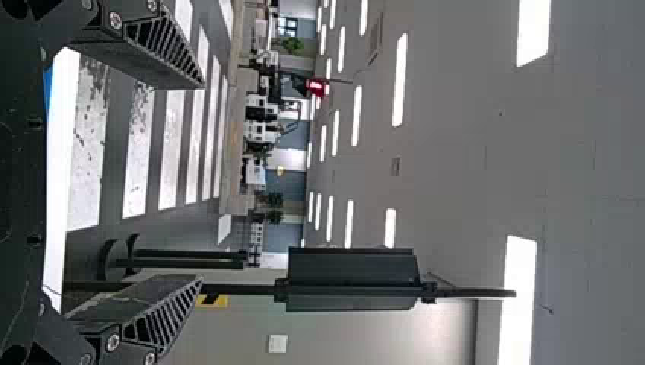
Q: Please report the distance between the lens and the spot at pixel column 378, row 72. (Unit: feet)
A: 17.7 feet
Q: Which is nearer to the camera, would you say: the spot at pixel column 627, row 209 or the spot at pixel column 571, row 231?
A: the spot at pixel column 627, row 209
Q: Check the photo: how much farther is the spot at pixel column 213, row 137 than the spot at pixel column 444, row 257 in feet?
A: 7.4 feet
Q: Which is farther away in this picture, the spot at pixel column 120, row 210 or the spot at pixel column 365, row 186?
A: the spot at pixel column 365, row 186
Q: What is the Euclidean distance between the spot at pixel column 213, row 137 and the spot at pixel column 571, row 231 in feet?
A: 15.6 feet
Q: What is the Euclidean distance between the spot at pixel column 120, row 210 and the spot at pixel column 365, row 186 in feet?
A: 13.2 feet
